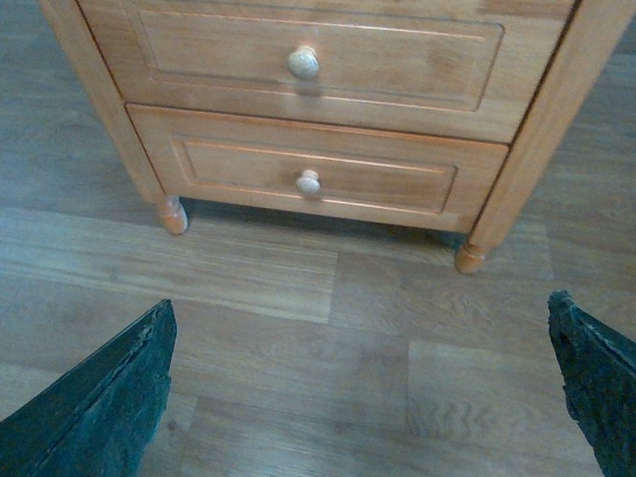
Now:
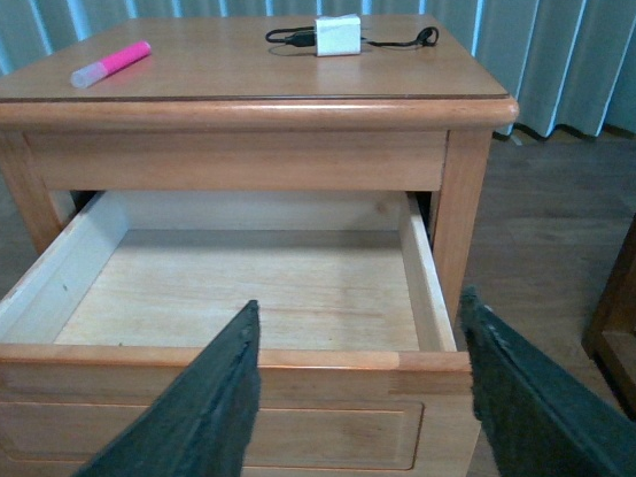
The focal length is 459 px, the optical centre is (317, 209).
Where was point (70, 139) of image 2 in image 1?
out of view
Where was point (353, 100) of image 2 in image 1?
out of view
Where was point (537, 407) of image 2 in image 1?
on the gripper
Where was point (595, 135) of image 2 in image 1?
out of view
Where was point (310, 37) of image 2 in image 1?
out of view
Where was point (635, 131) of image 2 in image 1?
out of view
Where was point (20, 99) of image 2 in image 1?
out of view
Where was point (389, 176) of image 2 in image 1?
out of view
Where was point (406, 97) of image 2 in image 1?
out of view
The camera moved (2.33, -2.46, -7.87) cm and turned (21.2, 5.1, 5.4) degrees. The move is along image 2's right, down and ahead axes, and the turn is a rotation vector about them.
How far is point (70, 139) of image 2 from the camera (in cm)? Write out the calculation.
Same point in image 1: out of view, so can't triangulate
Depth by eye ≈ 40.2 cm
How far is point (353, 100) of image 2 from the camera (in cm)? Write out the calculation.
Same point in image 1: out of view, so can't triangulate
Depth by eye ≈ 36.9 cm
